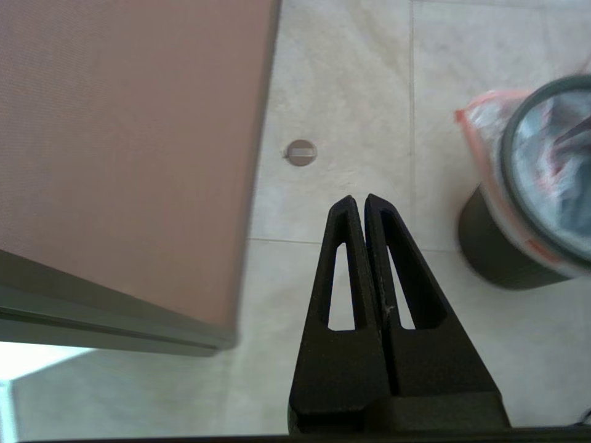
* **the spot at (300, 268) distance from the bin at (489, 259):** 31.8 cm
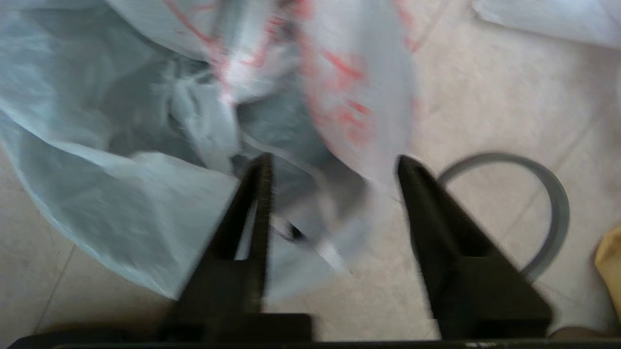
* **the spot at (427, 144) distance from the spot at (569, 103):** 20.7 cm
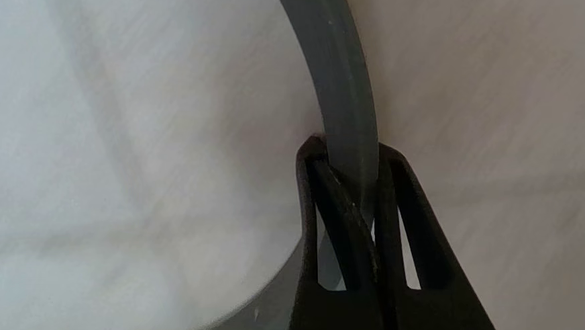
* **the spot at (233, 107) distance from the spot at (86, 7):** 4.0 cm
